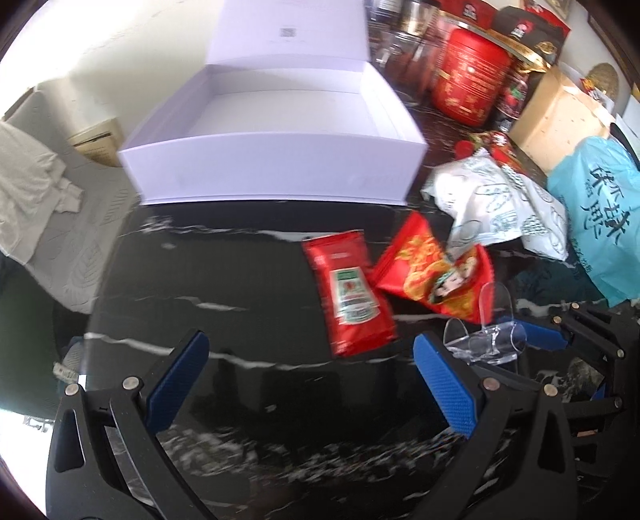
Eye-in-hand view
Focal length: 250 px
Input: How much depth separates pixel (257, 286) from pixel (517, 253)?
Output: Roughly 24 mm farther from the camera.
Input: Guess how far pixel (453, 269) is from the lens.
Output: Approximately 124 mm.
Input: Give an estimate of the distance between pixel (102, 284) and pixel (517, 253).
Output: Roughly 357 mm.
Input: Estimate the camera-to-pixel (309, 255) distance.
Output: About 159 mm from the camera.
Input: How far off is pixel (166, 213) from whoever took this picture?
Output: 173 mm from the camera.
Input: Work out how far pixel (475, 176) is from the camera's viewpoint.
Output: Estimated at 140 mm.
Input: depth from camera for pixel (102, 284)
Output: Roughly 139 mm.
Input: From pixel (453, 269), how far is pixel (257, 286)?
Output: Approximately 116 mm.
